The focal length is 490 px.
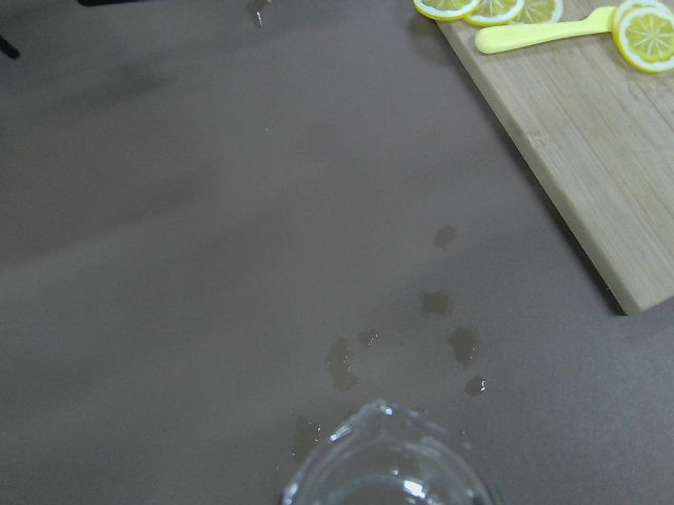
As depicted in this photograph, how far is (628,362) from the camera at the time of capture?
0.337m

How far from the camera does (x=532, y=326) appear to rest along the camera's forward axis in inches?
13.59

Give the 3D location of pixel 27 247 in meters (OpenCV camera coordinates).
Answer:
(-0.233, -0.002, 0.365)

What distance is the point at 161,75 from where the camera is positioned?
16.39 inches

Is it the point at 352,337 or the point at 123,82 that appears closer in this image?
the point at 352,337

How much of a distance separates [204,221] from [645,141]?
343mm

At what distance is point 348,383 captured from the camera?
333mm

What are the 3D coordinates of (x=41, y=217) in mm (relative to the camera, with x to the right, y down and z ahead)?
(-228, -26, 373)

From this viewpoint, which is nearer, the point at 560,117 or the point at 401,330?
the point at 401,330

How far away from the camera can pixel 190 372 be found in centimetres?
33.6

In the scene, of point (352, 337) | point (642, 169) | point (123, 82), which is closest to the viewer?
point (352, 337)

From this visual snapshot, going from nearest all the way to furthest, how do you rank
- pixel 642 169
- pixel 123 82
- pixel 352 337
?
pixel 352 337 < pixel 642 169 < pixel 123 82

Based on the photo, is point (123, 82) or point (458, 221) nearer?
point (458, 221)

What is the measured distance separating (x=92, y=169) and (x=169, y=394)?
0.189 m

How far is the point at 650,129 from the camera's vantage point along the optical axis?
377 millimetres

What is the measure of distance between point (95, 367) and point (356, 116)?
27.4cm

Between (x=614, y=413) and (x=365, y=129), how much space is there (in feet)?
0.900

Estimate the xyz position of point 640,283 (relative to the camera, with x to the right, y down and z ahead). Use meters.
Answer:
(0.210, 0.023, 0.338)

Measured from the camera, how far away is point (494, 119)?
0.401 metres

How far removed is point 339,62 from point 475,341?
0.257m

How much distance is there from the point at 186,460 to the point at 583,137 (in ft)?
1.214

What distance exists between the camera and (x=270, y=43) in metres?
0.427

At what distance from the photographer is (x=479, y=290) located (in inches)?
13.92
